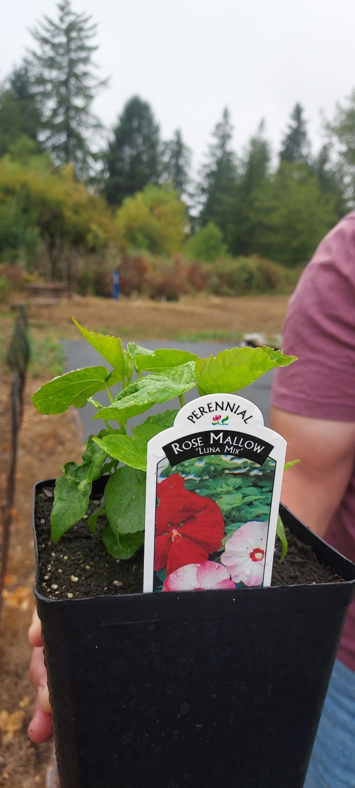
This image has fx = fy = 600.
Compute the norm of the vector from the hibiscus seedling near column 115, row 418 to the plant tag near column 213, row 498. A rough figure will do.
Around 73 mm.
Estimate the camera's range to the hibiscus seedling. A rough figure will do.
Around 327 mm.
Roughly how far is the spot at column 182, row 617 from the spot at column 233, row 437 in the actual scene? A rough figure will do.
Around 89 mm.
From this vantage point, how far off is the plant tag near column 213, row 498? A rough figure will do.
Around 291 mm.
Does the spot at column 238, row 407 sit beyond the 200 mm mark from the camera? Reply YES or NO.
YES.
